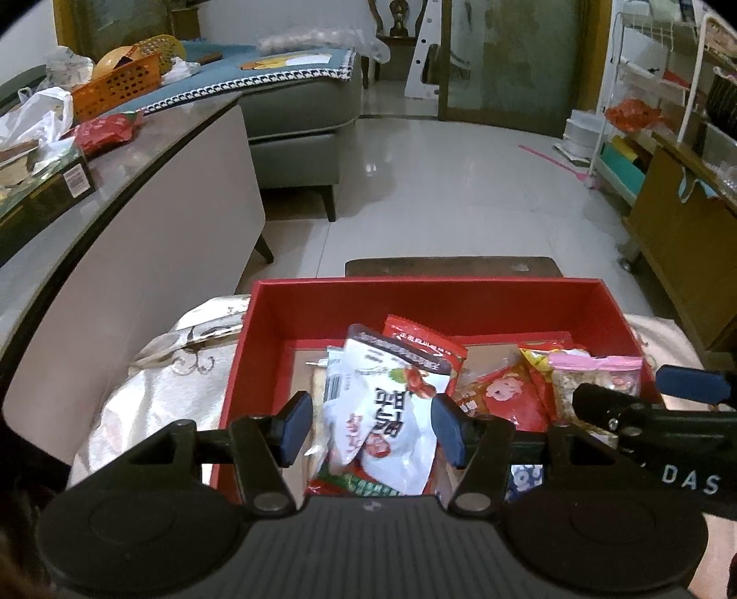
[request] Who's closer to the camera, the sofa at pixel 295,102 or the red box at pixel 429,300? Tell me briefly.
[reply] The red box, it seems.
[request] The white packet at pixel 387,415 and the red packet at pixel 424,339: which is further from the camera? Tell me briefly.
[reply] The red packet is farther.
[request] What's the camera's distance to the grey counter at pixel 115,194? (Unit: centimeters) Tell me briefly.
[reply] Around 25.0 cm.
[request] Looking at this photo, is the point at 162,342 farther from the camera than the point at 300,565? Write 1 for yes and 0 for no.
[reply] 1
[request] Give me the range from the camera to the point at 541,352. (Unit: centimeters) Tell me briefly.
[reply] It's 23.5 cm away.
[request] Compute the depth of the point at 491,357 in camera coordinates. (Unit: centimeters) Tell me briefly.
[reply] The depth is 27.5 cm.
